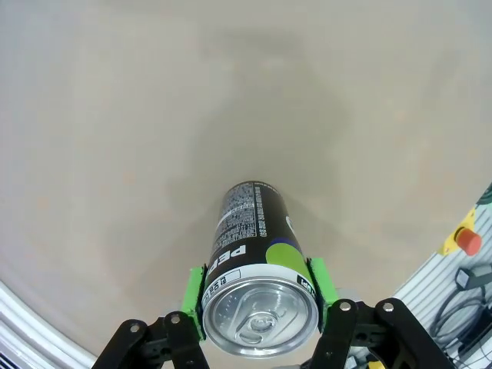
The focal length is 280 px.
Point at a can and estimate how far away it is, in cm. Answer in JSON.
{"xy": [258, 300], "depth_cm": 11.6}
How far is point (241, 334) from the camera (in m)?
0.12
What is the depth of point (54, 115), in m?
0.21
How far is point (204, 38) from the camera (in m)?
0.20
